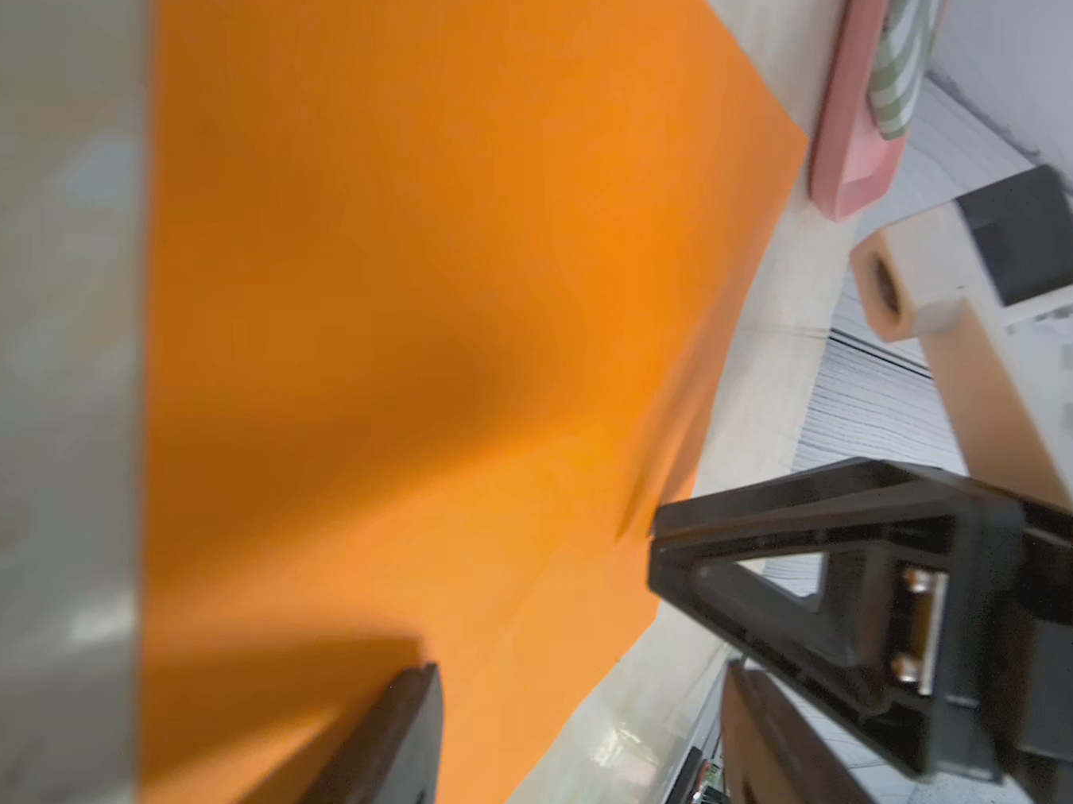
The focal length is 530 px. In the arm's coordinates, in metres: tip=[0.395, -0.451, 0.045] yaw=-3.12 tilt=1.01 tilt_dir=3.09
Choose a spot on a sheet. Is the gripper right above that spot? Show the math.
Sheet: pixel (407, 249)
Spot straight below the gripper: (475, 622)
Gap right in the image ≈ -0.003 m
Gap up in the image ≈ 0.071 m
Image right, in the arm's axes = (cos(yaw), sin(yaw)) = (cos(-3.12), sin(-3.12)) = (-1.000, -0.022)
Image up, in the arm's axes = (-sin(yaw), cos(yaw)) = (0.022, -1.000)
Move = gap right × image right + gap up × image up = -0.003 × (-1.000, -0.022) + 0.071 × (0.022, -1.000) = (0.005, -0.071) m
New position = tip + move = (0.395, -0.451) + (0.005, -0.071) = (0.400, -0.522) m
Distance to move = √(0.005² + (-0.071)²) = 0.071 m
Lined up (within 0.02 m)? 0.071 ≥ 0.02, so no
